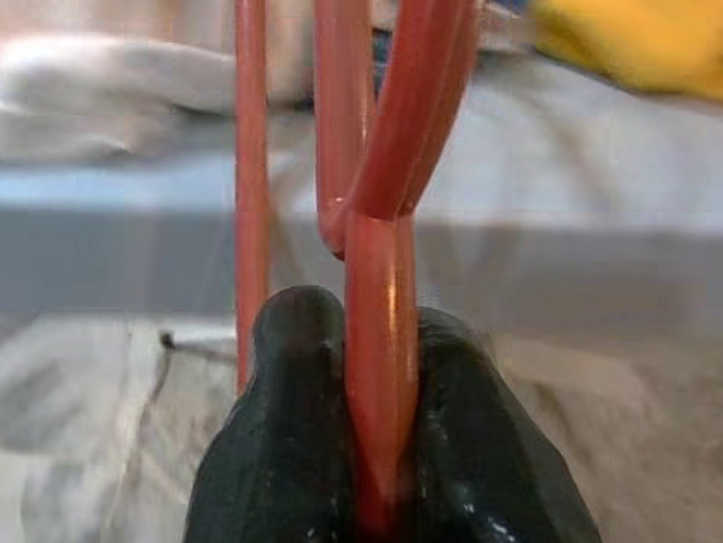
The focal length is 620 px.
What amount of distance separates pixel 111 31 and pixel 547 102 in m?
0.150

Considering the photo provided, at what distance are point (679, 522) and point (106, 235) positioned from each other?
3.341 ft

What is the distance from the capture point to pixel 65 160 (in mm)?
157

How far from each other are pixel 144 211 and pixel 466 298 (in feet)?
0.295

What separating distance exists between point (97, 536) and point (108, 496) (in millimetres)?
57

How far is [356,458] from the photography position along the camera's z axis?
65mm

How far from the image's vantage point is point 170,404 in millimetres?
978

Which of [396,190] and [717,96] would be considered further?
[717,96]

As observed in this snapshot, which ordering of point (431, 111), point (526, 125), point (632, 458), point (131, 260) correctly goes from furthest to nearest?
point (632, 458) → point (526, 125) → point (131, 260) → point (431, 111)

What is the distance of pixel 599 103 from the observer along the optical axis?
0.755ft

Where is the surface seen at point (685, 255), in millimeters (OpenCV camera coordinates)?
(89, -4, 174)

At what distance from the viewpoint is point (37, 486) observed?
84.7 cm

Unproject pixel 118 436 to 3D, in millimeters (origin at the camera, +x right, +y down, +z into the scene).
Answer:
(-377, 256, 921)

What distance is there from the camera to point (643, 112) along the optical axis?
22.9 centimetres

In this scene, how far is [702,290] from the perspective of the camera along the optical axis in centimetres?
18.3

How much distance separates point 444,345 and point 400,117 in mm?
27

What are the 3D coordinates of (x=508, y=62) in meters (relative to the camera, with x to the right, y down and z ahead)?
(0.058, -0.083, 0.249)

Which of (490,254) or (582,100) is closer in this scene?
(490,254)

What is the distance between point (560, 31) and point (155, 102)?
16.0 centimetres

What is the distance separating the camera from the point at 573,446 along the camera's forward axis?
100.2cm

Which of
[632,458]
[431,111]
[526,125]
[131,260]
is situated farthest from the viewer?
[632,458]

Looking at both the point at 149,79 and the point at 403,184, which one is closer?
the point at 403,184

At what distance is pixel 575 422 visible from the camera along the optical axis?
1.041m
